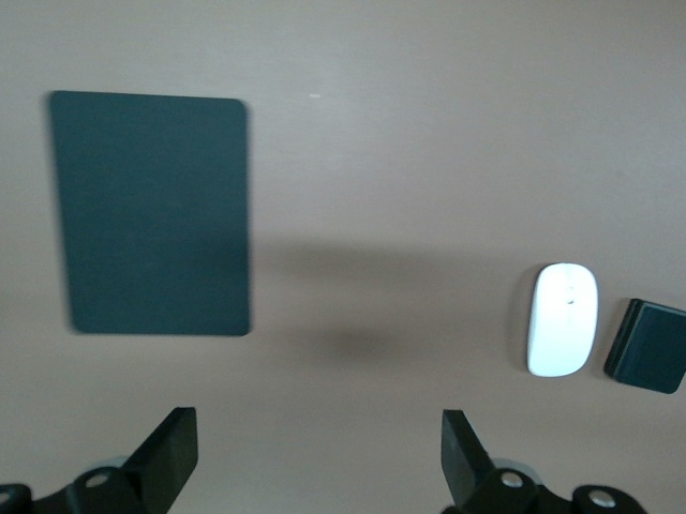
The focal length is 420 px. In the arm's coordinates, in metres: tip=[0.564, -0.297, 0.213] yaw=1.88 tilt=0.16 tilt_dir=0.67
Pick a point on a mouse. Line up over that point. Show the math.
Mouse: at (563, 323)
Going straight down, the gripper lands at: (321, 273)
Gap right in the image: about 0.224 m
Gap up in the image: about -0.052 m
Image right, in the arm's axes = (cos(yaw), sin(yaw)) = (cos(1.88), sin(1.88)) = (-0.304, 0.953)
Image up, in the arm's axes = (-sin(yaw), cos(yaw)) = (-0.953, -0.304)
Move = gap right * image right + gap up * image up = 0.224 * (-0.304, 0.953) + (-0.052) * (-0.953, -0.304) = (-0.019, 0.229) m
Target = tip + move = (0.564, -0.297) + (-0.019, 0.229) = (0.545, -0.068) m
Length of the move = sqrt((-0.019)^2 + 0.229^2) = 0.230 m
Lined up already (within 0.02 m)? 0.230 >= 0.02, so no
